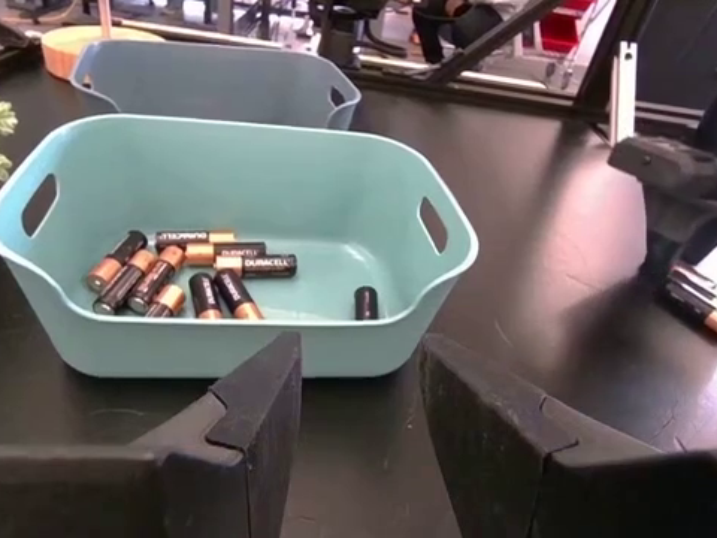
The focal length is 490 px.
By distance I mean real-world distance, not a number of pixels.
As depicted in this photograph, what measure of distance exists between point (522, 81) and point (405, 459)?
651mm

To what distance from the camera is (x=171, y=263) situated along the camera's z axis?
301 millimetres

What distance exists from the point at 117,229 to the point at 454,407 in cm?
30.1

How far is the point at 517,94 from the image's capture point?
68.6 cm

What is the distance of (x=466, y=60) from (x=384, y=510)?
627 mm

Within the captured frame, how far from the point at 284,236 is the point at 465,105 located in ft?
1.375

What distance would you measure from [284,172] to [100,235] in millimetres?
129

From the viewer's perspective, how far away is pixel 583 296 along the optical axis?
1.152ft

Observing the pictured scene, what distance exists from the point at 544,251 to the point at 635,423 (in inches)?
6.06

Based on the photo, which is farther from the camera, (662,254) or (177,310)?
(662,254)

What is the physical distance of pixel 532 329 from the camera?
31.4 centimetres

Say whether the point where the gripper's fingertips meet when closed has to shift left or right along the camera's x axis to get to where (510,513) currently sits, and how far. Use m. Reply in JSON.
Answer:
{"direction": "right", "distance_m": 0.020}

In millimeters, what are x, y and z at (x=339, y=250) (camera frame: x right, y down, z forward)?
(-14, -13, 351)

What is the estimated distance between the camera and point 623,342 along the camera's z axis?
31.9 cm

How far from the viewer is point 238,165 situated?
12.28 inches

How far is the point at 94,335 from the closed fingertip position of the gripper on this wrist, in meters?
0.166

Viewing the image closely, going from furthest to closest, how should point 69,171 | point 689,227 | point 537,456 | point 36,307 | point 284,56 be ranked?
point 284,56 → point 689,227 → point 69,171 → point 36,307 → point 537,456

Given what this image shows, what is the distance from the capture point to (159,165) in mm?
304

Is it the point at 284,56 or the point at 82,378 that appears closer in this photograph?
the point at 82,378

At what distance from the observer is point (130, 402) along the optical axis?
243 millimetres

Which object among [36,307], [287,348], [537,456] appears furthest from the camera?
[36,307]

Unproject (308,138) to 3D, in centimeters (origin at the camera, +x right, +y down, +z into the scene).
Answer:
(-3.3, -8.3, 30.8)

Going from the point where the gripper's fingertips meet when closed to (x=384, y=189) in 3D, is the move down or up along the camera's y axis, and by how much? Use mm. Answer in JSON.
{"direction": "up", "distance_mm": 73}

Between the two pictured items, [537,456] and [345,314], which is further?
[345,314]

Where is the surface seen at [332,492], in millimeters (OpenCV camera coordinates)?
(-12, 102, 220)

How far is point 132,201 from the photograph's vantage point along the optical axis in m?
0.317

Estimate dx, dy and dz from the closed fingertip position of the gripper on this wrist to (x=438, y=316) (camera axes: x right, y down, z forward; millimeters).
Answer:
(48, 9, 201)
